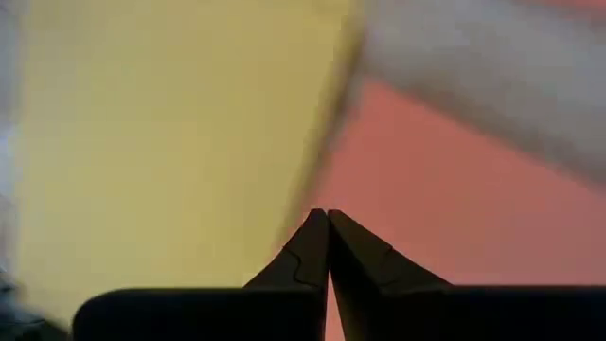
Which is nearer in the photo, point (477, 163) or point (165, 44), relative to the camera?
point (477, 163)

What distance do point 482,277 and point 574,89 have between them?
3.43 inches

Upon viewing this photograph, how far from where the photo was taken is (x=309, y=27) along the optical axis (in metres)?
0.143

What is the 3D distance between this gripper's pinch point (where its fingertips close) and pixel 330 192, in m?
0.051

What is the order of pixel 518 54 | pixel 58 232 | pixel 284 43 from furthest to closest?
pixel 58 232 → pixel 284 43 → pixel 518 54

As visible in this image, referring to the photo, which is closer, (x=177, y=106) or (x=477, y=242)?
(x=477, y=242)

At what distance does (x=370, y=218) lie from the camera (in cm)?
15.5

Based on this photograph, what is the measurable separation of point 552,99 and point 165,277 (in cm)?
24.4

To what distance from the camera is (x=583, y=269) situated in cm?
12.8

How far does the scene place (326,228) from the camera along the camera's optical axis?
0.087 meters

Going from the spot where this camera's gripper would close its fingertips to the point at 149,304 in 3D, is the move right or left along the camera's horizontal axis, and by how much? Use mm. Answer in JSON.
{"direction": "left", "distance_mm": 27}

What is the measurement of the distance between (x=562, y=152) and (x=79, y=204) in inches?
11.89

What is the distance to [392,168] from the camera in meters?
0.145

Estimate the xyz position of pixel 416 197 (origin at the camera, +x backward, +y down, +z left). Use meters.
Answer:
(-0.145, 0.012, -0.054)

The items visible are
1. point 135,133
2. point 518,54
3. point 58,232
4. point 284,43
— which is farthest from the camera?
point 58,232

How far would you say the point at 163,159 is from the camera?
0.194 metres

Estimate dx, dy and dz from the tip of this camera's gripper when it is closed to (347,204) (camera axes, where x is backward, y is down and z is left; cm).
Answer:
(-4.8, -0.2, -1.3)

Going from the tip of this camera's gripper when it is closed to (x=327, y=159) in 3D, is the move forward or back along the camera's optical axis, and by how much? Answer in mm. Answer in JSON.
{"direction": "forward", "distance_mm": 46}

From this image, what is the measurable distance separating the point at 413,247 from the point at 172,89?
0.158 m

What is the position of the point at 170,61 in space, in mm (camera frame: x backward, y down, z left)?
(-175, -63, 74)

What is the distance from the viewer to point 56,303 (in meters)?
0.286

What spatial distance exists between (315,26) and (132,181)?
15.7 centimetres

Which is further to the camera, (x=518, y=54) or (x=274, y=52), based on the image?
(x=274, y=52)

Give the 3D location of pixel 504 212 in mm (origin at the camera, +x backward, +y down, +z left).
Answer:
(-133, 18, -88)

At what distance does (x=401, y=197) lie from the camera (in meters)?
0.147

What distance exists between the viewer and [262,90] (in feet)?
0.520

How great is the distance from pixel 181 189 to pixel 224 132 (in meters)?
0.052
